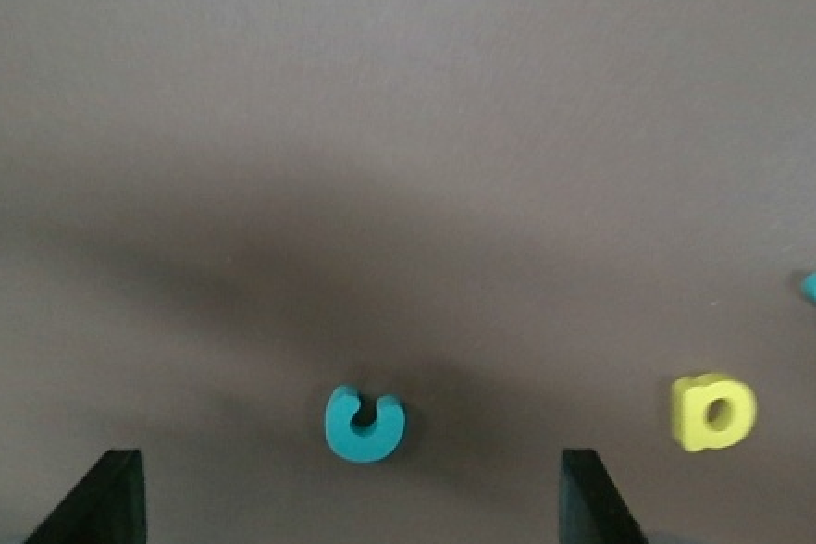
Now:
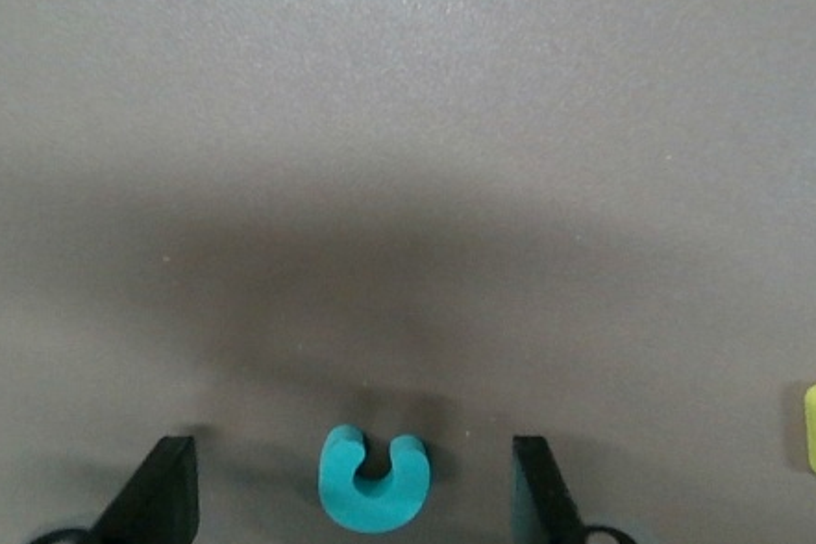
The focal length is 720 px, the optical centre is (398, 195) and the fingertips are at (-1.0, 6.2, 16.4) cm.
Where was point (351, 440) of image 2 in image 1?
[350, 395]
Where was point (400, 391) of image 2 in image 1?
[388, 361]
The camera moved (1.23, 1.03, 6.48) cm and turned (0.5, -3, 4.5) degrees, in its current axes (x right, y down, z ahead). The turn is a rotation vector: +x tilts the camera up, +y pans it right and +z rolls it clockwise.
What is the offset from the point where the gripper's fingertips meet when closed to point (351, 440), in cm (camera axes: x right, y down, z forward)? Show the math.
Match in image 1: (350, 395)
Lens distortion: small
Without the rotation = (350, 395) rotated by (-0.5, 3, -4.5) degrees = (404, 403)
Parallax in x = 404 - 351 = 53 px
Pixels from centre = 404 - 398 = 6 px
Depth = (focal length × move right - pixels from centre × move ahead) / parallax = (720 × 1.23 - 6 × 6.48) / 53 = (885.6 - 38.88) / 53 = 846.72 / 53 = 16.0 cm
Right of the camera = (x - centre x) × depth / focal length = (351 - 398) × 16.0 / 720 = -1.0 cm
Down from the camera = (y - centre y) × depth / focal length = (440 - 195) × 16.0 / 720 = 5.4 cm
From the fingertips = (right, down, depth) - fingertips = (-1.0, 5.4, 16.0) - (-1.0, 6.2, 16.4) = (0.0, -0.8, -0.4) cm
Would closing now pinch that exact spot? yes
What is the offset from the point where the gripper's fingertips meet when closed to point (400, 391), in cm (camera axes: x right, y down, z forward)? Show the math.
Match in image 1: (388, 361)
Lens distortion: small
Without the rotation = (388, 361) rotated by (-0.5, 3, -4.5) degrees = (439, 367)
Parallax in x = 439 - 400 = 39 px
Pixels from centre = 439 - 398 = 41 px
Depth = (focal length × move right - pixels from centre × move ahead) / parallax = (720 × 1.23 - 41 × 6.48) / 39 = (885.6 - 265.68) / 39 = 619.92 / 39 = 15.9 cm
Right of the camera = (x - centre x) × depth / focal length = (400 - 398) × 15.9 / 720 = 0.0 cm
Down from the camera = (y - centre y) × depth / focal length = (391 - 195) × 15.9 / 720 = 4.3 cm
From the fingertips = (right, down, depth) - fingertips = (0.0, 4.3, 15.9) - (-1.0, 6.2, 16.4) = (1.0, -1.9, -0.5) cm
Would closing now pinch that exact spot? no
